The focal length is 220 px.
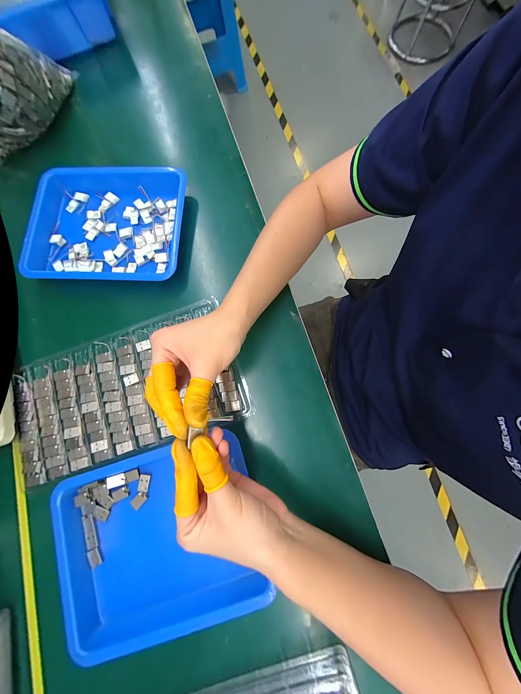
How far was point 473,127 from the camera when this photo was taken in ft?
0.50

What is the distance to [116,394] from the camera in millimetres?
279

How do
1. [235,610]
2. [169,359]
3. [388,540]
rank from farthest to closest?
[388,540] > [235,610] > [169,359]

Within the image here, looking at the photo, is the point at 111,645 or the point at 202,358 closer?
the point at 202,358

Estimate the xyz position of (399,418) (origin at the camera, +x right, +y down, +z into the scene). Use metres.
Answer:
(0.209, 0.108, 0.332)

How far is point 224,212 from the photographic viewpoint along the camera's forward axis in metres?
0.34

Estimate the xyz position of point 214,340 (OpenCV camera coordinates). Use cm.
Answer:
(-4.0, -0.6, 19.3)

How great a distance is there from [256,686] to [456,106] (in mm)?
533

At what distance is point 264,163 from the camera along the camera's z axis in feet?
4.39

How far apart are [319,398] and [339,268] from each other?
0.99 m

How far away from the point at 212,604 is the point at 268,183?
177.9cm

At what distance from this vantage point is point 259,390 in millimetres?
283

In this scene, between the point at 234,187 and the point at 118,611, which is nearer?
the point at 118,611

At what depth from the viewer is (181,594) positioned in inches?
9.32

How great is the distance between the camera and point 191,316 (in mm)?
295

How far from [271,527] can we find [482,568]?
131.4 cm

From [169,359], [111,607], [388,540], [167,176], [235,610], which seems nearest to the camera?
[169,359]

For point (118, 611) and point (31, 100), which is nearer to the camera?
point (118, 611)

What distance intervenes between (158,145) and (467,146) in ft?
1.58

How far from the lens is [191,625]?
21.7 centimetres

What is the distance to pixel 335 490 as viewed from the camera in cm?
26.0

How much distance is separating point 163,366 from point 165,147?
43.9cm

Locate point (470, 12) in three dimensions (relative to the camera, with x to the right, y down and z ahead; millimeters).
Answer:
(1189, -1902, 1257)
